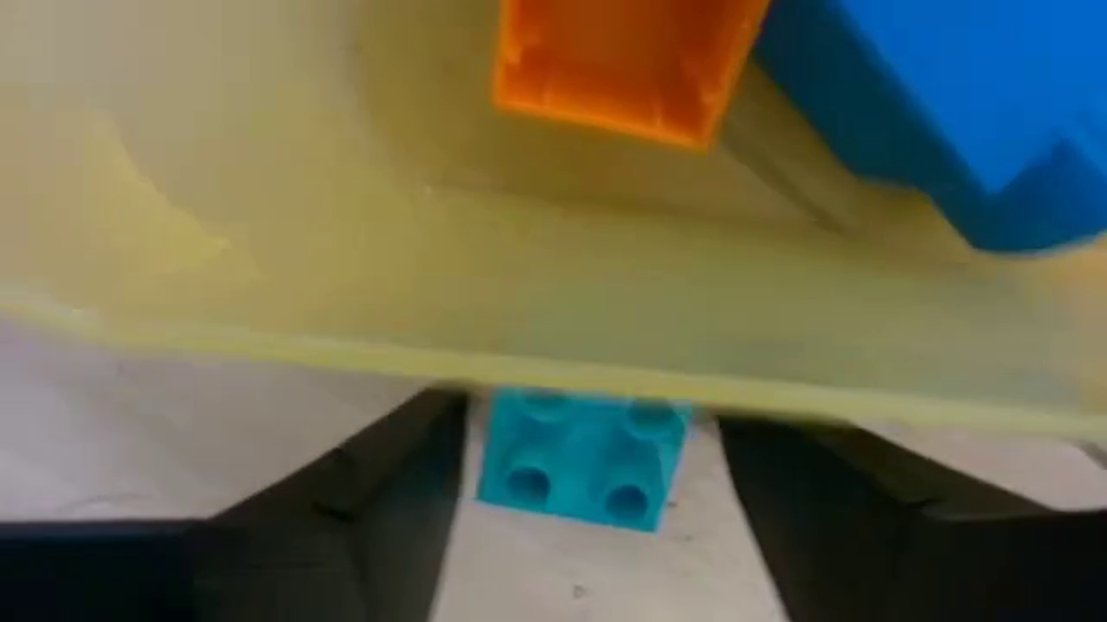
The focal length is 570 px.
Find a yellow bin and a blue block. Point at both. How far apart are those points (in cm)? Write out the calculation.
Yellow bin: at (282, 201), depth: about 9.8 cm
Blue block: at (582, 451), depth: about 9.1 cm
Difference in the image plane: about 6.7 cm
Depth difference = 9.8 - 9.1 = 0.7 cm
Straight-line distance = sqrt(difference in the image plane^2 + depth difference^2) = sqrt(6.7^2 + 0.7^2) = 6.7 cm
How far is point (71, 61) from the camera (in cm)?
9.6
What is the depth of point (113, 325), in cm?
10.5
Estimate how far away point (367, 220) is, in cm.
9.6
